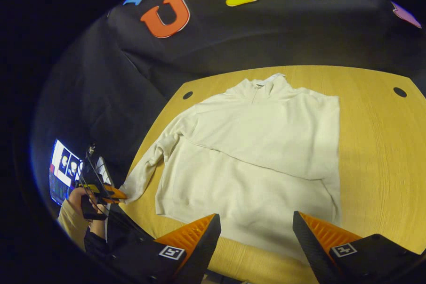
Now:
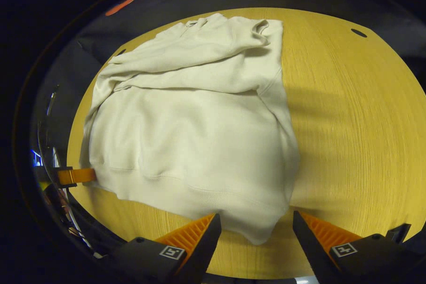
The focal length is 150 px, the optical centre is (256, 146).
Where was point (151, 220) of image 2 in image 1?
hidden
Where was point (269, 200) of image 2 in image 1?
hidden
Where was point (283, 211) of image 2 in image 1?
hidden
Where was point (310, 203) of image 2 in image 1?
hidden
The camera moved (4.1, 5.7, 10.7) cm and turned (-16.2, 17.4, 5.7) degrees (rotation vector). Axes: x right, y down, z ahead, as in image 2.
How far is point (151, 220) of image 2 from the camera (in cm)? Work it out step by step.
Match in image 1: hidden, so can't triangulate
Depth ≈ 15.1 cm
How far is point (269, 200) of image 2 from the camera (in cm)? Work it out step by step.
Match in image 1: hidden, so can't triangulate
Depth ≈ 14.3 cm
